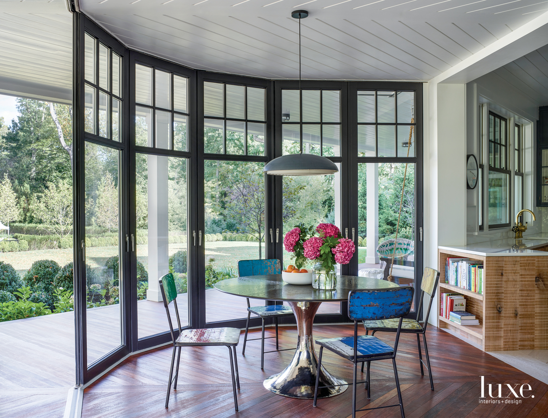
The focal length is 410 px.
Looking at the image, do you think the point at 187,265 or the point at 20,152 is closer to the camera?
the point at 187,265

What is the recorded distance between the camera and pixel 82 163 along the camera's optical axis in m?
3.05

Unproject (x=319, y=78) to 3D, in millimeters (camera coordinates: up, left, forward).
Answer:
(1504, -529, 4715)

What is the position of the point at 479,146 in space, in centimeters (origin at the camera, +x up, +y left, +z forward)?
(77, -255, 507)

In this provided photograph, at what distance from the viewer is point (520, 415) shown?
261 centimetres

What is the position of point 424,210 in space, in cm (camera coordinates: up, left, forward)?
(-2, -179, 486)

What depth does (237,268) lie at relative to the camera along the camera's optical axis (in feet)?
14.8

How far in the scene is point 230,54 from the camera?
13.0ft

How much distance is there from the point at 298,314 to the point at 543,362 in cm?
229

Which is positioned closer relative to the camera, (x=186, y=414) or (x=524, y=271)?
(x=186, y=414)

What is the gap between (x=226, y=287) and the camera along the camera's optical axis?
9.94 feet

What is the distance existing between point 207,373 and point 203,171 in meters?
2.06

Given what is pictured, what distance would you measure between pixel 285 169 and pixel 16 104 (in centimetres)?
577

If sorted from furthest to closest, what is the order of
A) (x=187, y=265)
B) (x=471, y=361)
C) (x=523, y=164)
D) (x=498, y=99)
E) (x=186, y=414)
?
(x=523, y=164) > (x=498, y=99) > (x=187, y=265) > (x=471, y=361) > (x=186, y=414)

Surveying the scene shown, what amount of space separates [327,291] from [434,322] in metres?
2.47

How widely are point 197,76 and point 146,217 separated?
1.61 m

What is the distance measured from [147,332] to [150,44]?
271 centimetres

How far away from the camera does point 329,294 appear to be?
276cm

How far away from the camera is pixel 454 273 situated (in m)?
4.43

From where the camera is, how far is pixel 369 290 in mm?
2418

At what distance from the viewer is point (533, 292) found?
3957mm

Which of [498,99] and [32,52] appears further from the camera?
[498,99]

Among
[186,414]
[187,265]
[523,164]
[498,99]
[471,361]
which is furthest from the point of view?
[523,164]
